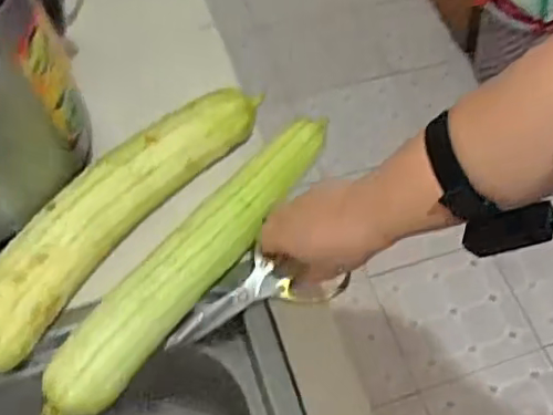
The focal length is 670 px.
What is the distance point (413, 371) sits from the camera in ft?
4.303

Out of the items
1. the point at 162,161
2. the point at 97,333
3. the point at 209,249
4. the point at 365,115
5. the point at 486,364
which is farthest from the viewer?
the point at 365,115

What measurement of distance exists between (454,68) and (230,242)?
4.205ft

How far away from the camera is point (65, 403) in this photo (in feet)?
1.841

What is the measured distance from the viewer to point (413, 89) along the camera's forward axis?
1764mm

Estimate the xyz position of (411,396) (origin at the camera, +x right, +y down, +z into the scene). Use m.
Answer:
(0.269, 0.378, 1.285)

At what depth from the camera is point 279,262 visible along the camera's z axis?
24.88 inches

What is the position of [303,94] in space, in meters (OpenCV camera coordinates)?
(0.074, -0.285, 1.754)

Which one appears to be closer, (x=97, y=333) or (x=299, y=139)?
(x=97, y=333)

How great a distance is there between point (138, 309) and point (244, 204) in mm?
135

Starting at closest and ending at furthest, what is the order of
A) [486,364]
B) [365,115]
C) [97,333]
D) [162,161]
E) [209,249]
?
1. [97,333]
2. [209,249]
3. [162,161]
4. [486,364]
5. [365,115]

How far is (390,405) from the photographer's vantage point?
127.7 cm

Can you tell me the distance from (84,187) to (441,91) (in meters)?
1.286

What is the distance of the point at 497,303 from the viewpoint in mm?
1395

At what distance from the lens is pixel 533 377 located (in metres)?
1.303

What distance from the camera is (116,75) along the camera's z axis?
44.31 inches

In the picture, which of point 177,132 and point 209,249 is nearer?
point 209,249

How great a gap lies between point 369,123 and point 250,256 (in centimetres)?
114.2

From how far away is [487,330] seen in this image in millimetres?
1362

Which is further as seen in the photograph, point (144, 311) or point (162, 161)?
point (162, 161)

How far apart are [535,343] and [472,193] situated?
1019 millimetres

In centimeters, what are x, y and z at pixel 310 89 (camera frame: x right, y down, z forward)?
(9.0, -29.8, 174.8)

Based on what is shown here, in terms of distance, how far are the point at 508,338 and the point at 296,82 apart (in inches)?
32.40
